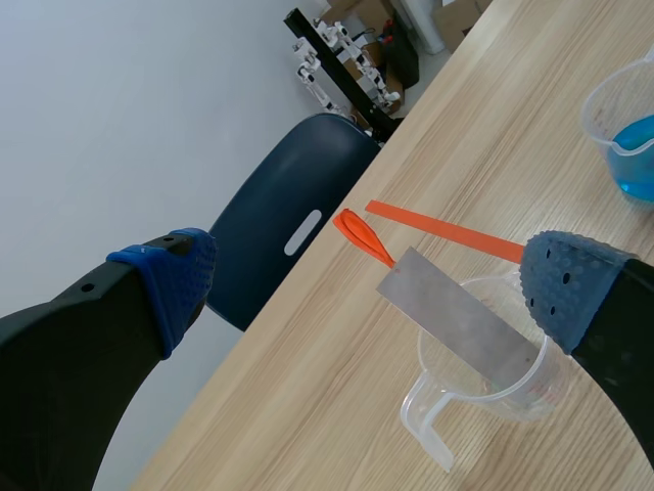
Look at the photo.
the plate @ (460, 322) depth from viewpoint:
31cm
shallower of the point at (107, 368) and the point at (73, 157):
the point at (107, 368)
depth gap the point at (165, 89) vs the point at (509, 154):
81cm
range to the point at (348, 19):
239cm
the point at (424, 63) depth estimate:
246cm
